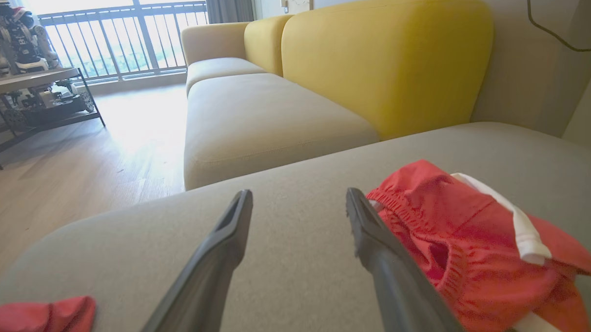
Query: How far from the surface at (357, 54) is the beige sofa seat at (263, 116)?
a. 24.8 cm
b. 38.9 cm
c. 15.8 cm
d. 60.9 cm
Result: b
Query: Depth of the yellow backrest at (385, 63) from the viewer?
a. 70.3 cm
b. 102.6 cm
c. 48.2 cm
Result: a
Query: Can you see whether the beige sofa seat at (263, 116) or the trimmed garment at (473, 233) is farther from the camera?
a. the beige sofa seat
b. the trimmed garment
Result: a
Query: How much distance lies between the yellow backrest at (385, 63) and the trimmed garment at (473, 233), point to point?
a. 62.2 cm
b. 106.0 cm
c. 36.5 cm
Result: a
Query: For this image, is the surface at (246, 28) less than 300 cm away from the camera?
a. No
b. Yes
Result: b
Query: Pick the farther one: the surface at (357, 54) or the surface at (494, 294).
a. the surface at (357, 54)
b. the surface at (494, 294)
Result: a
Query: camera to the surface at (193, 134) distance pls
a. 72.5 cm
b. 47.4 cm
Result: a
